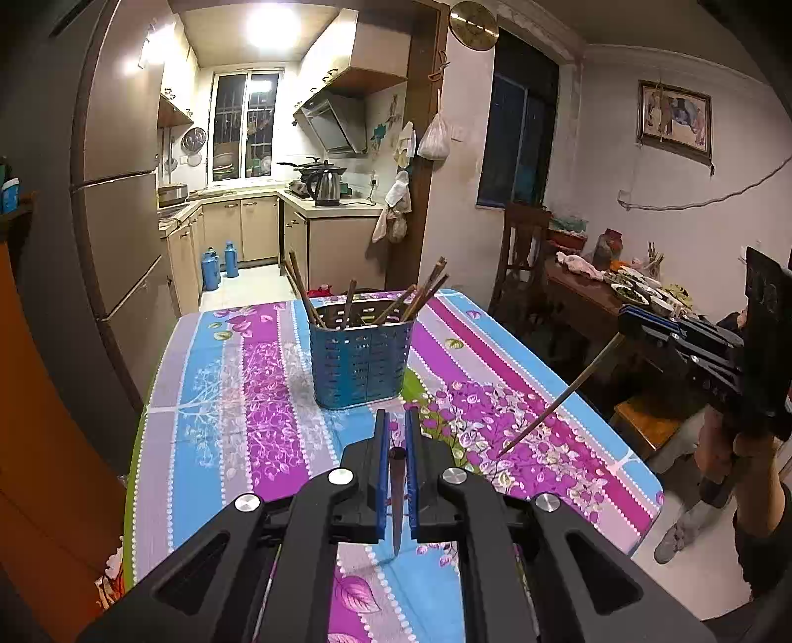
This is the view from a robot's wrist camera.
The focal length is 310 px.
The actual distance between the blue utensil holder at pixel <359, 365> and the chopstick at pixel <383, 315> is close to 77 mm.
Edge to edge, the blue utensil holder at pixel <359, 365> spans 142 mm.
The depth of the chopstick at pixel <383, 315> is 421 mm.
